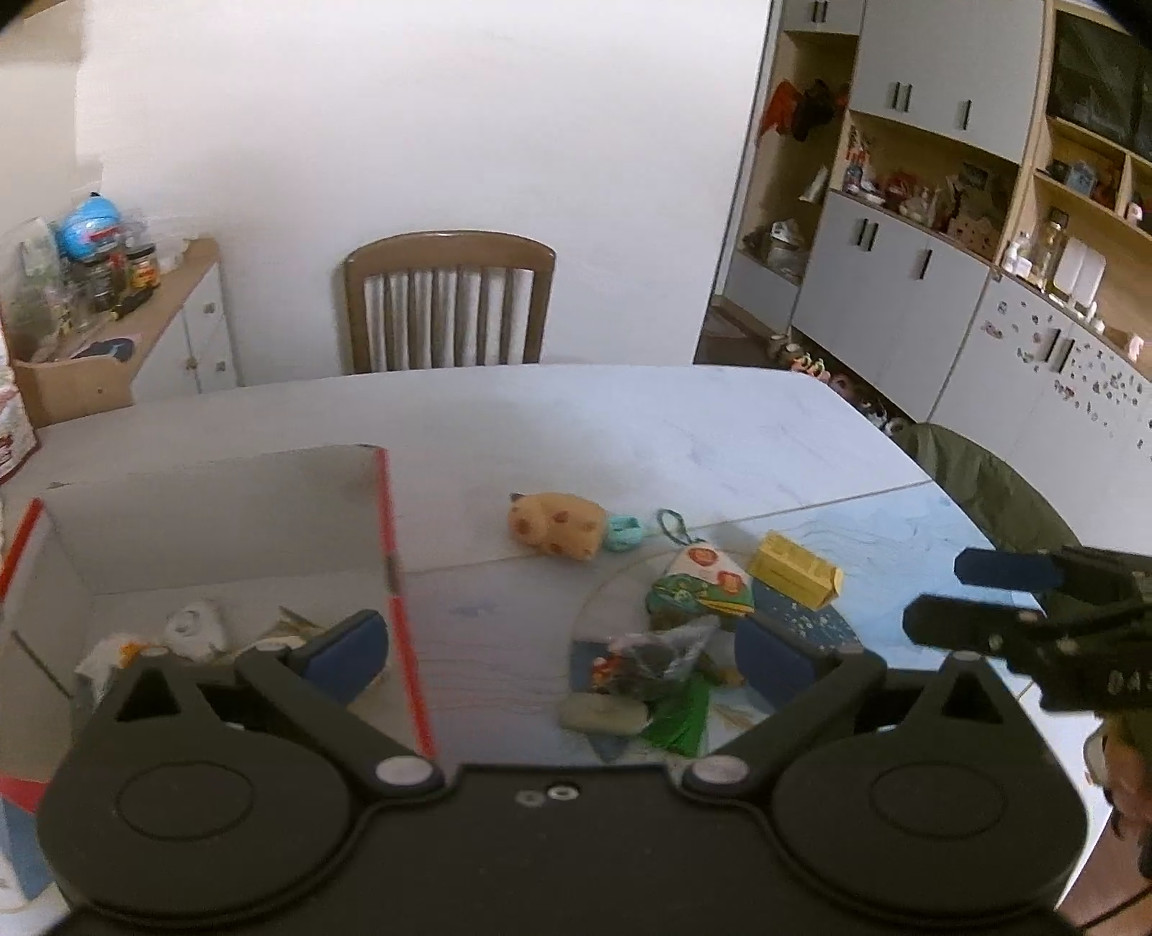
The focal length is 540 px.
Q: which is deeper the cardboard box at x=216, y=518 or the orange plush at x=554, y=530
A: Farther: the orange plush
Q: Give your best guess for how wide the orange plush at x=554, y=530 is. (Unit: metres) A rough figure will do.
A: It's about 0.05 metres across.
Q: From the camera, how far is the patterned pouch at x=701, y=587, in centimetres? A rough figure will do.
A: Estimated at 36 centimetres.
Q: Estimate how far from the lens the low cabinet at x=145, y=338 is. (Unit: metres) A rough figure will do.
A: 0.58 metres, roughly.
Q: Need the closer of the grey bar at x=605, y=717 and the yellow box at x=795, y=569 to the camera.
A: The grey bar is closest.
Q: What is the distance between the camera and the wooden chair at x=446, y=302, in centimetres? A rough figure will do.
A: It's about 112 centimetres away.
